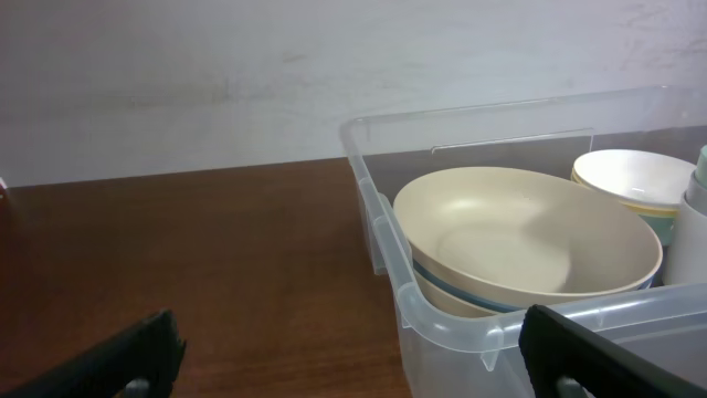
Query: Looking at this photo, what's the depth of point (446, 34) in centimetres? No need to be exact. Answer in JSON.
Result: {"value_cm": 55}
Query: Looking at this photo, what's the depth of point (474, 158) in centimetres? No need to be exact. Answer in JSON.
Result: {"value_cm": 40}
Query: Looking at this photo, what's the depth of point (614, 146) in centimetres? No need to be exact. Answer in JSON.
Result: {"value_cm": 42}
